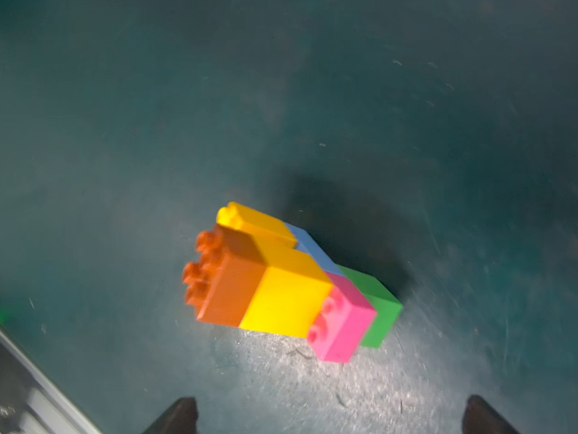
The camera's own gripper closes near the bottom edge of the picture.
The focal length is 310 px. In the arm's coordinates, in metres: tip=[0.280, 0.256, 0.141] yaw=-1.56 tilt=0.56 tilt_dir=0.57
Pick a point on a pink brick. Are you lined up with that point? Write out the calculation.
Pink brick: at (344, 323)
Where the gripper would land: (363, 345)
Gap right in the image ≈ -0.007 m
Gap up in the image ≈ 0.013 m
Image right, in the arm's axes = (cos(yaw), sin(yaw)) = (cos(-1.56), sin(-1.56)) = (0.011, -1.000)
Image up, in the arm's axes = (-sin(yaw), cos(yaw)) = (1.000, 0.011)
Move = gap right · image right + gap up · image up = -0.007 · (0.011, -1.000) + 0.013 · (1.000, 0.011) = (0.013, 0.007) m
Target = tip + move = (0.280, 0.256) + (0.013, 0.007) = (0.293, 0.263) m
Length of the move = √(0.013² + 0.007²) = 0.015 m
Lined up (within 0.02 m)? 0.015 < 0.02, so yes
